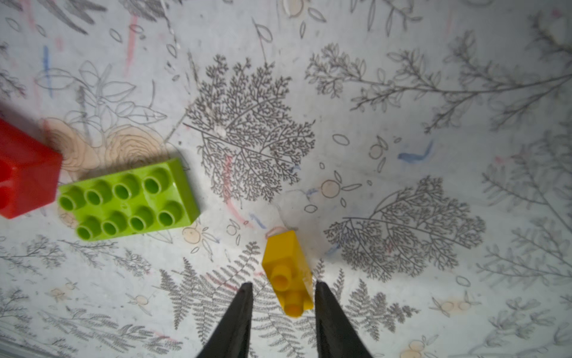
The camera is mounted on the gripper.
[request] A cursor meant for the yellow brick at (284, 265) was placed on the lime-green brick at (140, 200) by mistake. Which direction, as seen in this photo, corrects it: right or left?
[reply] Right
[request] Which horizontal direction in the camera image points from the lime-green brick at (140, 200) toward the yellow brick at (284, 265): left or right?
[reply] Right
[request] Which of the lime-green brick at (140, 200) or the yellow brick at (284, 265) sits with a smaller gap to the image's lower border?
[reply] The yellow brick
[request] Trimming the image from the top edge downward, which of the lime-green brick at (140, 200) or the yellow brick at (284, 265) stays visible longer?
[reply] The yellow brick
